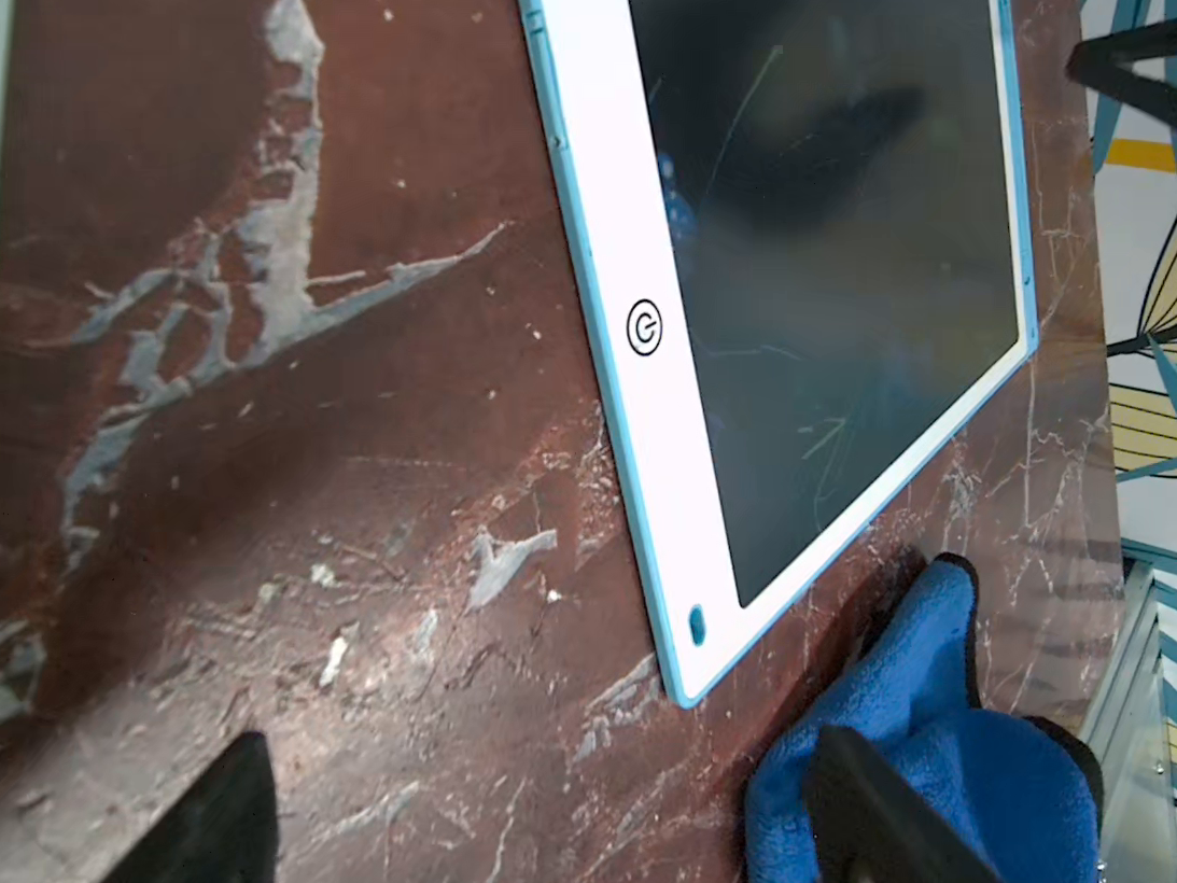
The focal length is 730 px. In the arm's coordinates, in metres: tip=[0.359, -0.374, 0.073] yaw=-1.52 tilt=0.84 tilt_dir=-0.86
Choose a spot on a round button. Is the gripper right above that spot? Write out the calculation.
Round button: at (643, 326)
Where the gripper would land: (361, 644)
Offset right in the picture ≈ 0.070 m
Offset up in the picture ≈ 0.056 m
Picture right, in the arm's axes = (cos(yaw), sin(yaw)) = (cos(-1.52), sin(-1.52)) = (0.051, -0.999)
Picture up, in the arm's axes = (-sin(yaw), cos(yaw)) = (0.999, 0.051)
Move = offset right × picture right + offset up × picture up = 0.070 × (0.051, -0.999) + 0.056 × (0.999, 0.051) = (0.060, -0.067) m
Goal = tip + move = (0.359, -0.374) + (0.060, -0.067) = (0.419, -0.441) m
Distance to move = √(0.060² + (-0.067)²) = 0.090 m
Lined up (within 0.02 m)? 0.090 ≥ 0.02, so no
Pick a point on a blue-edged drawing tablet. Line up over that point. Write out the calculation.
Blue-edged drawing tablet: at (772, 39)
Where the gripper would land: (361, 644)
Offset right in the picture ≈ 0.124 m
Offset up in the picture ≈ 0.134 m
Picture right, in the arm's axes = (cos(yaw), sin(yaw)) = (cos(-1.52), sin(-1.52)) = (0.051, -0.999)
Picture up, in the arm's axes = (-sin(yaw), cos(yaw)) = (0.999, 0.051)
Move = offset right × picture right + offset up × picture up = 0.124 × (0.051, -0.999) + 0.134 × (0.999, 0.051) = (0.140, -0.117) m
Goal = tip + move = (0.359, -0.374) + (0.140, -0.117) = (0.499, -0.491) m
Distance to move = √(0.140² + (-0.117)²) = 0.182 m
Lined up already (within 0.02 m)? 0.182 ≥ 0.02, so no
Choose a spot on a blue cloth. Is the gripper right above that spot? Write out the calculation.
Blue cloth: at (1009, 788)
Where the gripper would land: (361, 644)
Offset right in the picture ≈ 0.212 m
Offset up in the picture ≈ -0.087 m
Picture right, in the arm's axes = (cos(yaw), sin(yaw)) = (cos(-1.52), sin(-1.52)) = (0.051, -0.999)
Picture up, in the arm's axes = (-sin(yaw), cos(yaw)) = (0.999, 0.051)
Move = offset right × picture right + offset up × picture up = 0.212 × (0.051, -0.999) + (-0.087) × (0.999, 0.051) = (-0.076, -0.216) m
Goal = tip + move = (0.359, -0.374) + (-0.076, -0.216) = (0.283, -0.590) m
Distance to move = √((-0.076)² + (-0.216)²) = 0.229 m
Lined up (within 0.02 m)? 0.229 ≥ 0.02, so no
